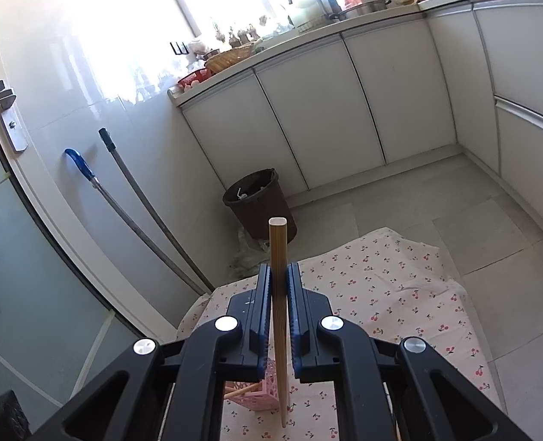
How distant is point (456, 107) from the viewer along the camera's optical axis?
895 mm

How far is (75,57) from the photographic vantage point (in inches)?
22.45

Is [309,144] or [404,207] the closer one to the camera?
[404,207]

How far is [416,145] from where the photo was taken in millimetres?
1086

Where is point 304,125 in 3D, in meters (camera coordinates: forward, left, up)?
(1.114, -0.145, 0.420)

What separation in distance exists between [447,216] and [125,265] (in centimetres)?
110.8

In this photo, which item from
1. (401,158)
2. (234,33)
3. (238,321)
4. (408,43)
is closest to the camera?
(238,321)

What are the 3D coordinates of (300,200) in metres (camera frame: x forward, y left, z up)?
(1.352, -0.149, 0.102)

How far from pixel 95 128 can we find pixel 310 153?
909 mm

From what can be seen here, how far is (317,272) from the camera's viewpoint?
0.587 metres

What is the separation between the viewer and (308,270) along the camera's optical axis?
1.983 feet

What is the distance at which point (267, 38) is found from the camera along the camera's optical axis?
135.2 centimetres

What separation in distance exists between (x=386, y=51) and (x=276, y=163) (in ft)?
2.393

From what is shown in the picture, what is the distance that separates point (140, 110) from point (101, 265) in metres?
0.670

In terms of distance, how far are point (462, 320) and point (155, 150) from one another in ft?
3.463

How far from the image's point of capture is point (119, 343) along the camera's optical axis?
462 mm

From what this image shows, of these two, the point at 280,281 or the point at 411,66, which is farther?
the point at 411,66

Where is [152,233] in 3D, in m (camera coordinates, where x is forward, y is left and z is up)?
(0.810, 0.393, -0.045)

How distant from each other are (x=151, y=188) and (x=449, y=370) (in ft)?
3.115

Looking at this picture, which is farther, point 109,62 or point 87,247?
point 109,62

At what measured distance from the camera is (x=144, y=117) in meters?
0.898

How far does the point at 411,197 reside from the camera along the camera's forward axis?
1041 millimetres

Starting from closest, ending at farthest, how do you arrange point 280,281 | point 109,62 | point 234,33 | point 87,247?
point 280,281
point 87,247
point 109,62
point 234,33
